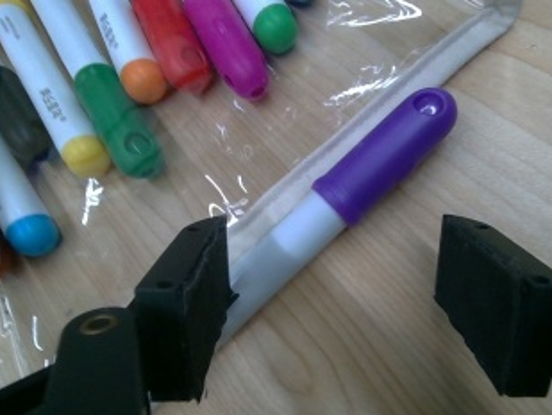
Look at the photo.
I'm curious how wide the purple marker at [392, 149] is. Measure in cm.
1.5 cm
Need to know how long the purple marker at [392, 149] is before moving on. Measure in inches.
3.3 in
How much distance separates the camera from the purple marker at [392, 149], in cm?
11.0 cm
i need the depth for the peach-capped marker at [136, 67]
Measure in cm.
13.5 cm
